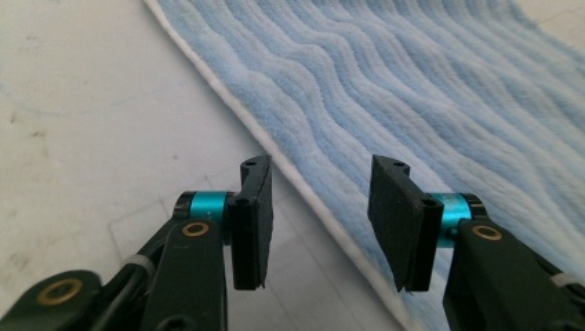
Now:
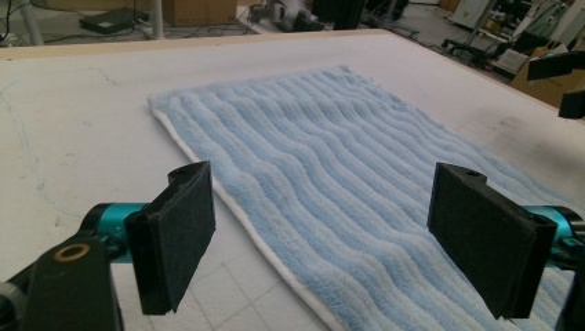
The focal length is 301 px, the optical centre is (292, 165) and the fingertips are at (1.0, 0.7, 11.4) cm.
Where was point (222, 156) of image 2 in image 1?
[225, 50]
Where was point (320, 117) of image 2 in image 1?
[358, 2]
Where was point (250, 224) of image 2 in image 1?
[260, 128]
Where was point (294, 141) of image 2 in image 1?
[318, 32]
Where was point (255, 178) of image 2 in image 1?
[266, 76]
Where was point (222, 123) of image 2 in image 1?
[227, 6]
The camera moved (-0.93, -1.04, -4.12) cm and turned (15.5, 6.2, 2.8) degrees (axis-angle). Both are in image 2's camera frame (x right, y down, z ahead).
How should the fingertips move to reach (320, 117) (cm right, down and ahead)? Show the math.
Same point in image 1: (358, 2)
Lens distortion: small
Corrected for the turn = (358, 2) rotated by (-15.5, -6.2, -2.8) degrees = (314, 96)
Parallax in y = 96 − 117 = -21 px
Pixels from centre = 96 − 165 = -69 px
Depth = (focal length × move down − pixels from centre × move ahead) ÷ parallax = (301 × (-1.04) − (-69) × (-4.12)) ÷ (-21) = (-313.04 − 284.28) ÷ (-21) = -597.32 ÷ (-21) = 28.4 cm
Right of the camera = (x − centre x) × depth ÷ focal length = (320 − 292) × 28.4 ÷ 301 = 2.6 cm
Down from the camera = (y − centre y) × depth ÷ focal length = (117 − 165) × 28.4 ÷ 301 = -4.5 cm
Offset = (right, down, depth) − fingertips = (2.6, -4.5, 28.4) − (1.0, 0.7, 11.4) = (1.6, -5.2, 17.0) cm
If I closed now, would that point be between the fingertips? no
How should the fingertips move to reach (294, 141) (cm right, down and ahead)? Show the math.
Same point in image 1: (318, 32)
Lens distortion: small
Corrected for the turn = (318, 32) rotated by (-15.5, -6.2, -2.8) degrees = (280, 121)
Parallax in y = 121 − 141 = -20 px
Pixels from centre = 121 − 165 = -44 px
Depth = (focal length × move down − pixels from centre × move ahead) ÷ parallax = (301 × (-1.04) − (-44) × (-4.12)) ÷ (-20) = (-313.04 − 181.28) ÷ (-20) = -494.32 ÷ (-20) = 24.7 cm
Right of the camera = (x − centre x) × depth ÷ focal length = (294 − 292) × 24.7 ÷ 301 = 0.2 cm
Down from the camera = (y − centre y) × depth ÷ focal length = (141 − 165) × 24.7 ÷ 301 = -2.0 cm
Offset = (right, down, depth) − fingertips = (0.2, -2.0, 24.7) − (1.0, 0.7, 11.4) = (-0.8, -2.7, 13.3) cm
If I closed now, would that point be between the fingertips? no
